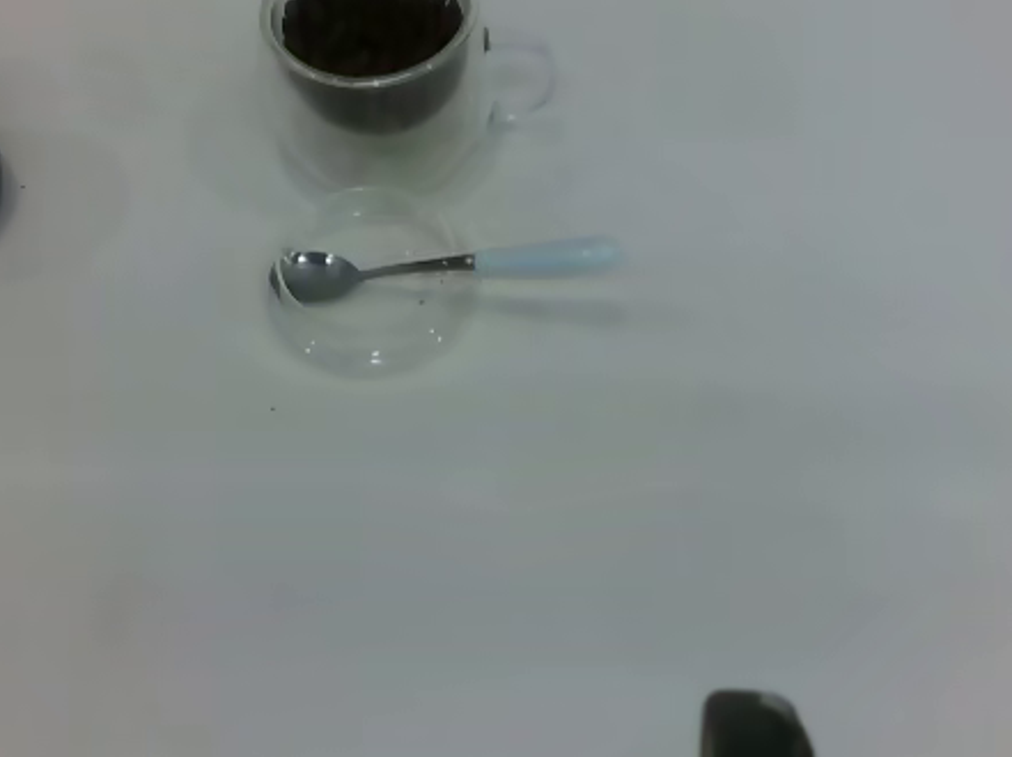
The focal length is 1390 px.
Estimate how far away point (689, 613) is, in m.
0.499
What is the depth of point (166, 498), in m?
0.527
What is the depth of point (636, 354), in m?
0.558
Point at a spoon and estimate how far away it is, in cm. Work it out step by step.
Pixel: (317, 278)
Edges: (269, 280), (620, 261)
Apparent size = sqrt((620 - 269)^2 + (280 - 261)^2) = 352 px
True size: about 14.6 cm
Depth = focal length * true size / apparent size = 1390 * 14.6 / 352 = 57.7 cm
